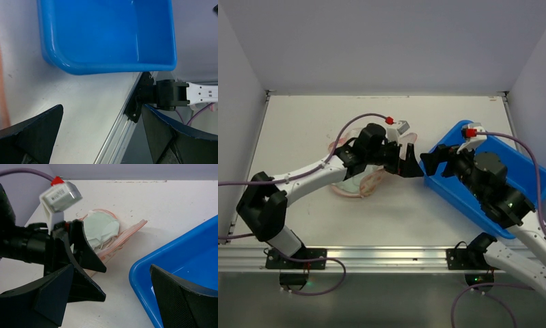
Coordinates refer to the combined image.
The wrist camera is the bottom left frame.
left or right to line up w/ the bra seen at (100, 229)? left
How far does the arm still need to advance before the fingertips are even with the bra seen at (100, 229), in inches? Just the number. 11
